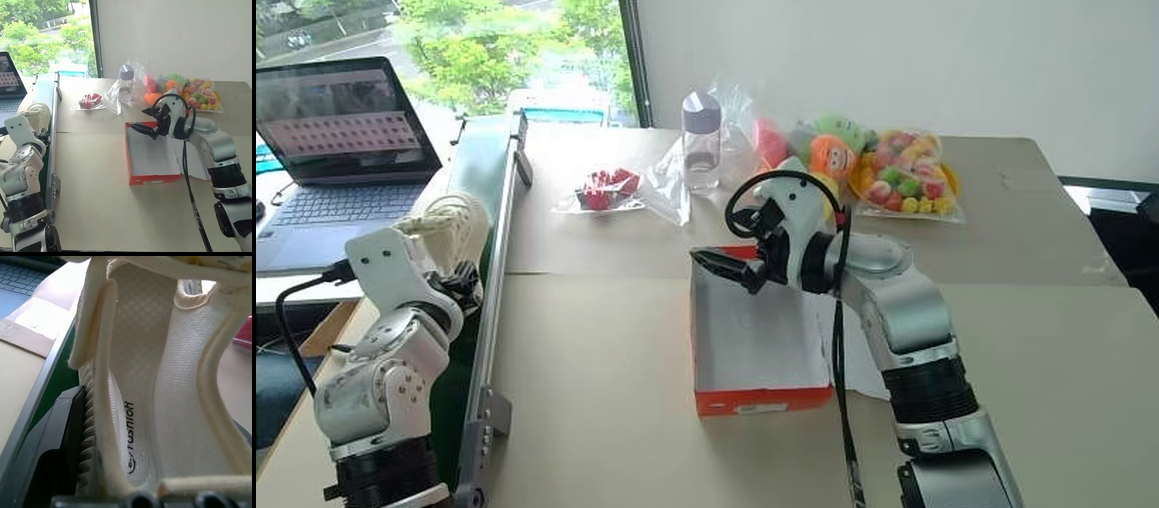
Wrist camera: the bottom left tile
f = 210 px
What's the z-distance of the surface at column 18, row 367 from the camera?
Options: 99 mm | 336 mm | 54 mm | 183 mm
Answer: 183 mm
What's the distance from my viewpoint to the surface at column 135, row 438?
Options: 104 mm | 181 mm | 313 mm
Answer: 104 mm
Does the surface at column 215, row 494 sit beyond the 20 mm mark from the camera?
Options: Yes | No
Answer: Yes
